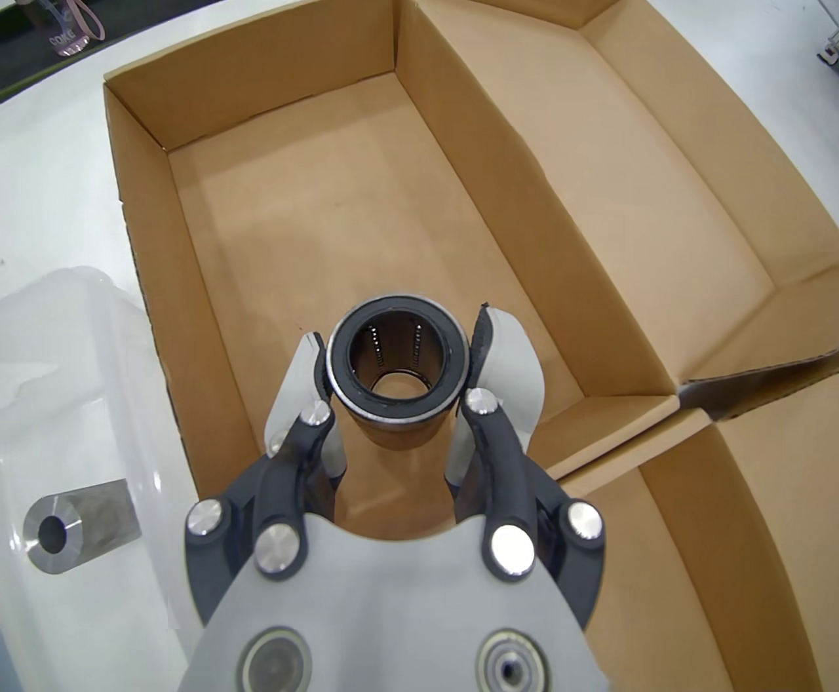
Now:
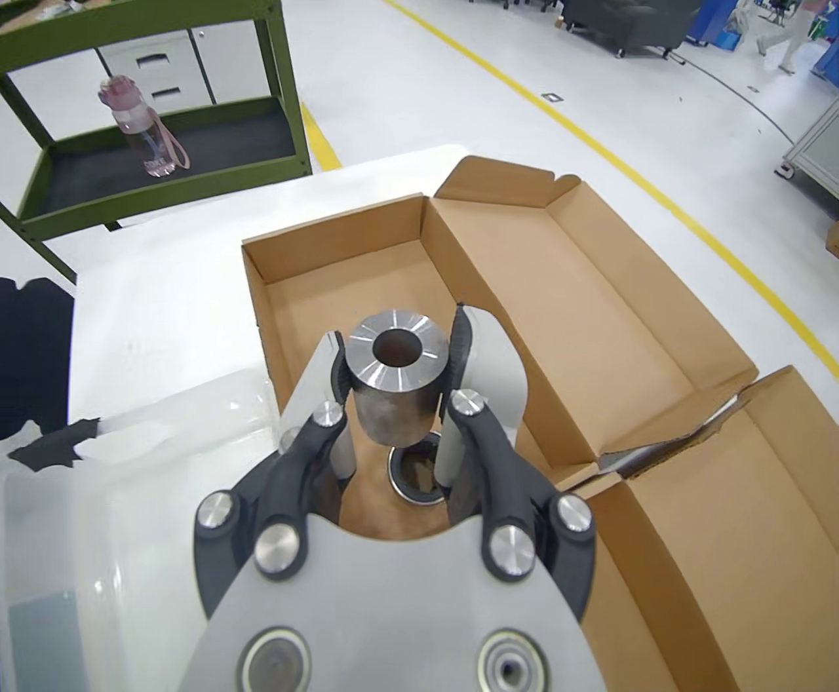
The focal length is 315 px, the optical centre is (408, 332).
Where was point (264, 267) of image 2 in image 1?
[152, 122]
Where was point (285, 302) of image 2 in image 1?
[194, 176]
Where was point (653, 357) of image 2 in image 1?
[730, 244]
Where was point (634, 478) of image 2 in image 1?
[729, 420]
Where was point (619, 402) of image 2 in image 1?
[700, 303]
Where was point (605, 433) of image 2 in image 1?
[686, 352]
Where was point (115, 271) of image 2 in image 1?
out of view
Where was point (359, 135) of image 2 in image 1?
out of view
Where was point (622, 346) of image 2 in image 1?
[696, 225]
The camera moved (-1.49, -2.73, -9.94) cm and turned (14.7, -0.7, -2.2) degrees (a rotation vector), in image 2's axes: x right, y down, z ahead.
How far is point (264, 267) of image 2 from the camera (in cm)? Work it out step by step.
Match in image 1: (152, 122)
Lens distortion: too large to triangulate
Depth by eye ~ 35.0 cm
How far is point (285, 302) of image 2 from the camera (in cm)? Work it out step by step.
Match in image 1: (194, 176)
Lens distortion: small
With the camera's turn undone = (194, 176) rotated by (-14.7, 0.7, 2.2) degrees = (222, 261)
Shift in x = 222 - 285 = -63 px
Pixels from centre = 222 - 408 = -186 px
Depth = (focal length * move right - pixels from centre * move ahead) / shift = (315 * (-1.49) - (-186) * (-9.94)) / (-63) = (-469.35 - 1848.84) / (-63) = -2318.19 / (-63) = 36.8 cm
